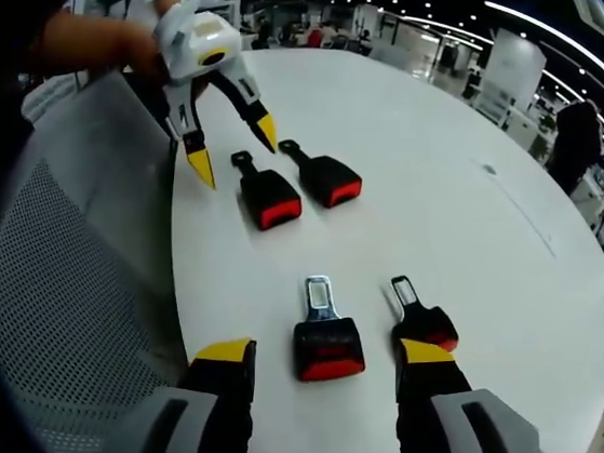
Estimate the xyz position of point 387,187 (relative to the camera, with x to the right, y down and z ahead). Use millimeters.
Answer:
(121, -56, 307)

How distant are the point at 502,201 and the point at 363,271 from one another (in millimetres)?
364

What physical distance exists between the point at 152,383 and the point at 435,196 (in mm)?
413

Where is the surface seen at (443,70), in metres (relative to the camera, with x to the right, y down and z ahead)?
(2.806, -3.206, 3.191)

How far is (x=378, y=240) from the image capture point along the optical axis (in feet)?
0.811

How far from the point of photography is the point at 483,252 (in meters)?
0.242

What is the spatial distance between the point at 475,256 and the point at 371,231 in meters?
0.154

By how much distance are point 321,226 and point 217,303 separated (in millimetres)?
137

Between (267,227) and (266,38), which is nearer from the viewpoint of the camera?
(267,227)

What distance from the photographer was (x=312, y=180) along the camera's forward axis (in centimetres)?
27.4

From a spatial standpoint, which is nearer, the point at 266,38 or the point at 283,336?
the point at 283,336

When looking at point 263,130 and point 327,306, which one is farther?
point 263,130

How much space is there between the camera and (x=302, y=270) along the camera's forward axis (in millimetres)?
220

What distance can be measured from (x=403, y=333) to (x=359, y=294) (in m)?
0.058

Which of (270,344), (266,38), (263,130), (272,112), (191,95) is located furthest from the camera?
(266,38)

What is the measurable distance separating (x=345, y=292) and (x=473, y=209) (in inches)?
10.67

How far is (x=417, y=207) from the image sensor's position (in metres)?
0.286

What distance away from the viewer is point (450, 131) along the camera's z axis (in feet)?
1.640

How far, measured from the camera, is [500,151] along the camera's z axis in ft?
1.615

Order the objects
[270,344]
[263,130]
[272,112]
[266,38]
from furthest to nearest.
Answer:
[266,38] > [272,112] > [263,130] > [270,344]

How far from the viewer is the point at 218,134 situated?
1.249 feet

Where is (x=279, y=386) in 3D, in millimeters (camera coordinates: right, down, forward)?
(-20, 127, 150)

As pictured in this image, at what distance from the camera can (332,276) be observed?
0.217m
